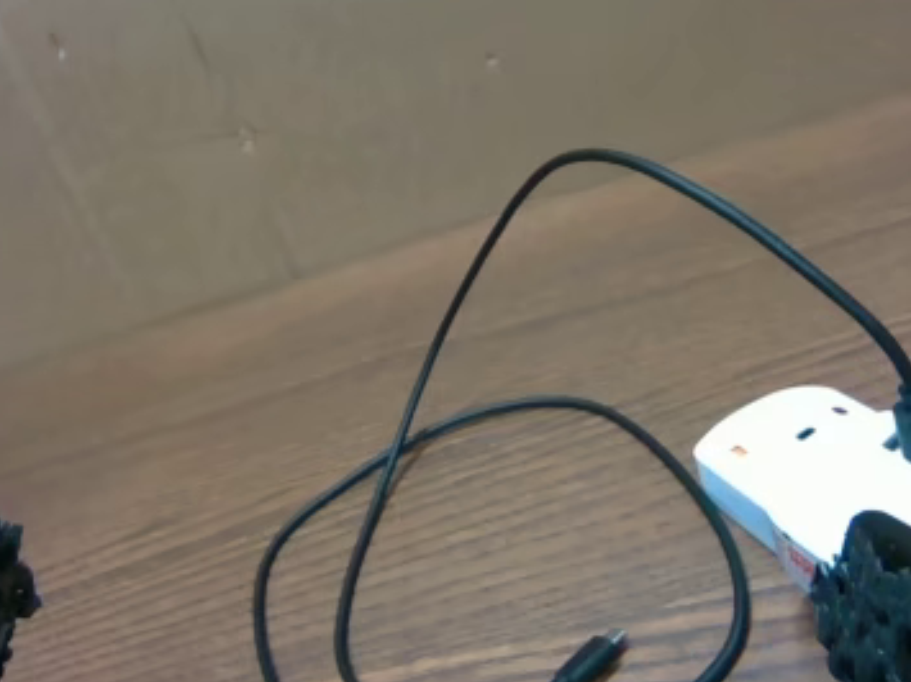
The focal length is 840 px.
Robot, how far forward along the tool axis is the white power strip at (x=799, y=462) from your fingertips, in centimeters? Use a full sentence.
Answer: Measured along the approach axis, the fingertips are short of the white power strip at (x=799, y=462) by 15.9 centimeters.
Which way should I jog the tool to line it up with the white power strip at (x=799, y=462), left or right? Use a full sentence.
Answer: Relative to my fingers, the white power strip at (x=799, y=462) is on my right.
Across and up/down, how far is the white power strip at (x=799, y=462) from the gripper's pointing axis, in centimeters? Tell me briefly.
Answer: Move the gripper 12.5 centimeters right and 11.6 centimeters down.
